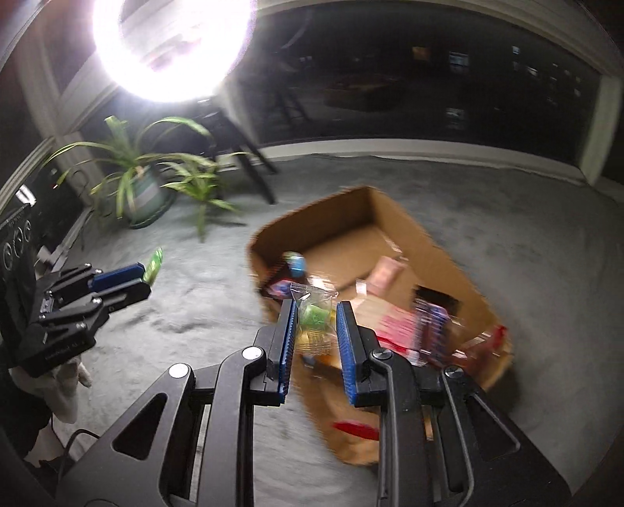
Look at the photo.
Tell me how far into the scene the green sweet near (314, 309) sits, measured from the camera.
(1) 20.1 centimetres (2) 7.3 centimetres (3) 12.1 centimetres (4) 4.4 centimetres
3
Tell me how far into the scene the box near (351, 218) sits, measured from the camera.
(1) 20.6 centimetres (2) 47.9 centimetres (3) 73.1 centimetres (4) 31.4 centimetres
4
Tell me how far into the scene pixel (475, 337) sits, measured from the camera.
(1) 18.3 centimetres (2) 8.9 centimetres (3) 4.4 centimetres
1
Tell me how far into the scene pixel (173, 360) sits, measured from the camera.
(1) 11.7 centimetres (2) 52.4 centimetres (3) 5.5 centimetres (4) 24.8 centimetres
4
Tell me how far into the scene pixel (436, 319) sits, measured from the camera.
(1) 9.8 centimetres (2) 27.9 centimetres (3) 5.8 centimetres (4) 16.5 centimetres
4
